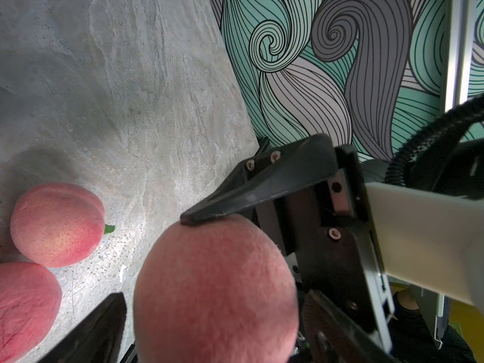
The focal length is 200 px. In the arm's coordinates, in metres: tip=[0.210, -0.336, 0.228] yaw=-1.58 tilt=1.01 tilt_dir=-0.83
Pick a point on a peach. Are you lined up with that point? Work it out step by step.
Peach: at (215, 295)
Where the gripper would land if it went straight down: (87, 257)
Error right in the image ≈ -0.019 m (as if seen from straight overhead; perspective puts the point's pixel right of the landing spot)
Error up in the image ≈ 0.010 m (as if seen from straight overhead; perspective puts the point's pixel below the landing spot)
Image right, in the arm's axes = (cos(yaw), sin(yaw)) = (cos(-1.58), sin(-1.58)) = (-0.009, -1.000)
Image up, in the arm's axes = (-sin(yaw), cos(yaw)) = (1.000, -0.009)
Move = error right * image right + error up * image up = -0.019 * (-0.009, -1.000) + 0.010 * (1.000, -0.009) = (0.010, 0.019) m
Goal = tip + move = (0.210, -0.336) + (0.010, 0.019) = (0.220, -0.317) m
Distance to move = sqrt(0.010^2 + 0.019^2) = 0.021 m
Lined up (within 0.02 m)? 0.021 >= 0.02, so no
